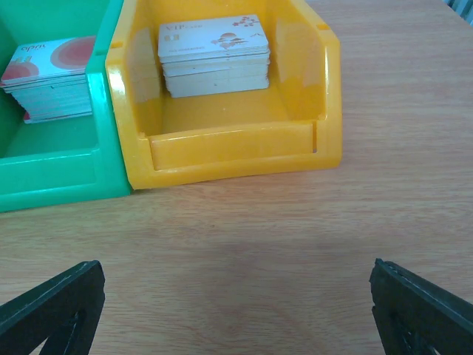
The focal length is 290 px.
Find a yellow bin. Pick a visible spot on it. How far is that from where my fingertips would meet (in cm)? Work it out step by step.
Where the fingertips would meet: pixel (236, 278), depth ≈ 9.5 cm
Yellow bin: pixel (279, 129), depth ≈ 16.1 cm
Forward = object depth - fingertip depth = 16.1 - 9.5 = 6.6 cm
Right of the fingertips ≈ 2.4 cm
Down from the fingertips ≈ -5.9 cm
Distance = √(forward² + right² + down²) = √(6.6² + 2.4² + (-5.9)²) = 9.2 cm
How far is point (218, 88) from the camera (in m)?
0.246
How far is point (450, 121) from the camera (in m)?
0.220
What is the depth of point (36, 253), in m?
0.168
